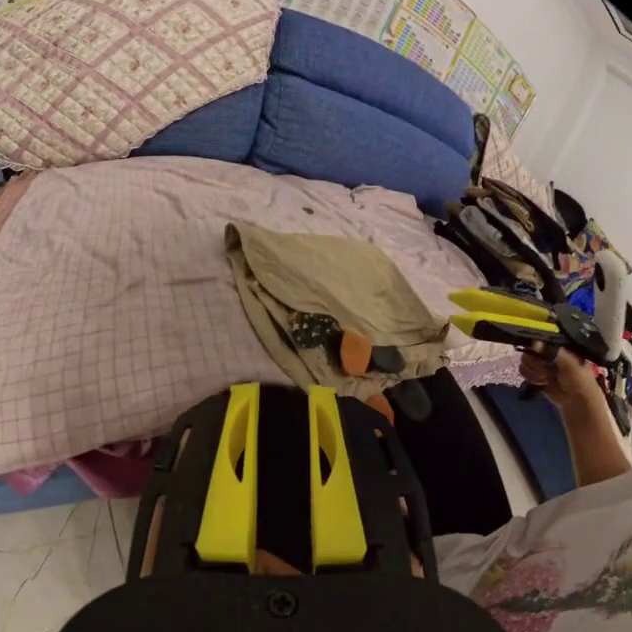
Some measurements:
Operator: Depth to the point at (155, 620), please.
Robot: Approximately 2.5 centimeters
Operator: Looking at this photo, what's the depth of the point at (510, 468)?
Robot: Approximately 125.8 centimeters
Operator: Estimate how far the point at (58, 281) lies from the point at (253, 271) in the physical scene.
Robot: Approximately 29.8 centimeters
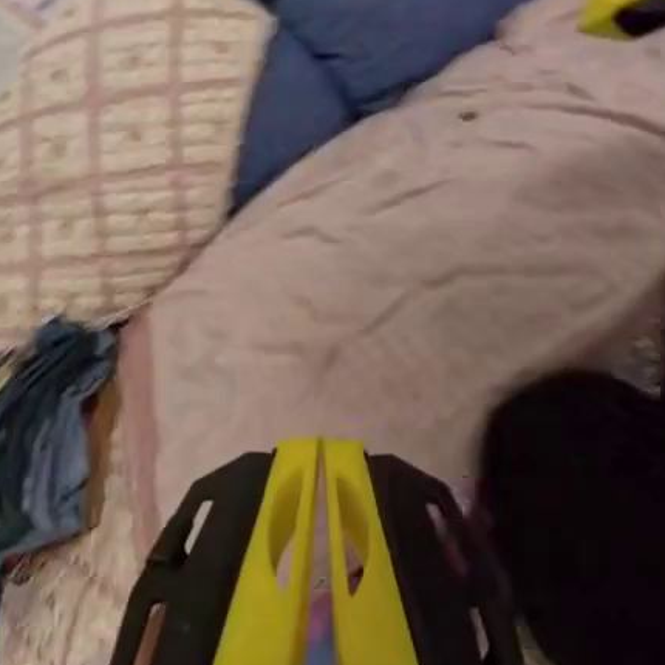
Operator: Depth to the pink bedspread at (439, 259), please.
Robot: Approximately 51.0 centimeters
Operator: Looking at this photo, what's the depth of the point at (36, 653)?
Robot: Approximately 49.5 centimeters
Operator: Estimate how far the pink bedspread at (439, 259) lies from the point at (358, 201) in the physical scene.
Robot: Approximately 27.0 centimeters
